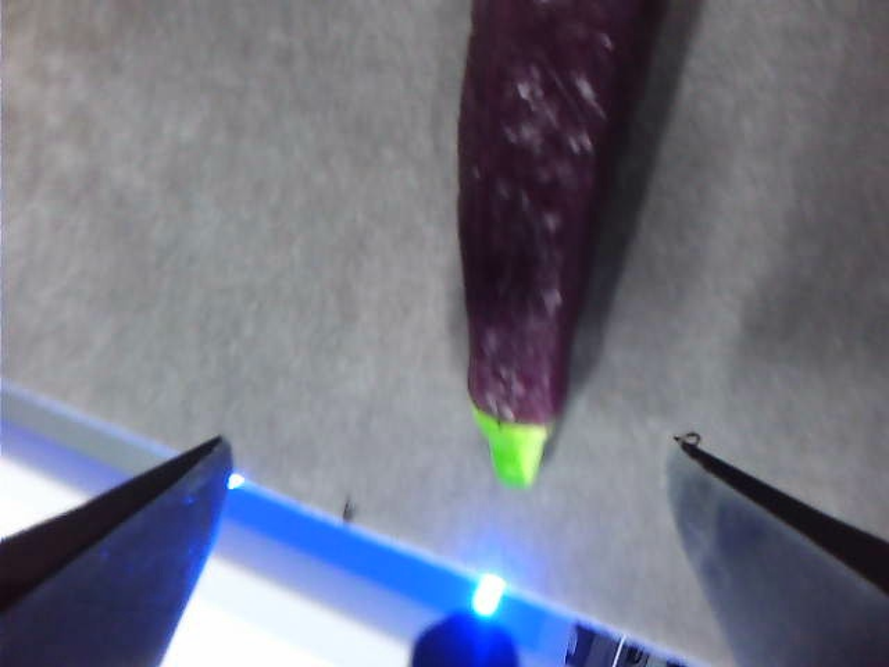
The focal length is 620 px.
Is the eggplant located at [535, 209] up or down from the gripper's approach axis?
up

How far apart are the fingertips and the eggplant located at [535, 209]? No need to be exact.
59 mm

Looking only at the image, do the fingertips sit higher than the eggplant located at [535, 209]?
no

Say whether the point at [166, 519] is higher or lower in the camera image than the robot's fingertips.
lower

